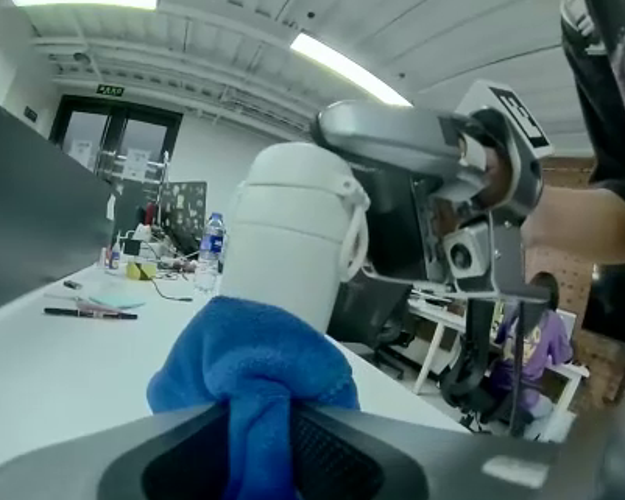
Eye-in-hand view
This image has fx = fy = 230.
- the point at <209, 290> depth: 24.1 inches.
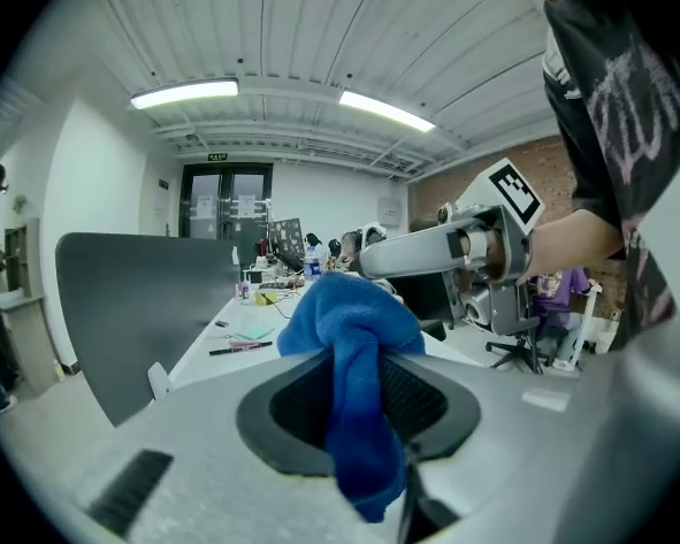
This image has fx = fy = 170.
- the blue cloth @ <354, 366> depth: 3.3 inches.
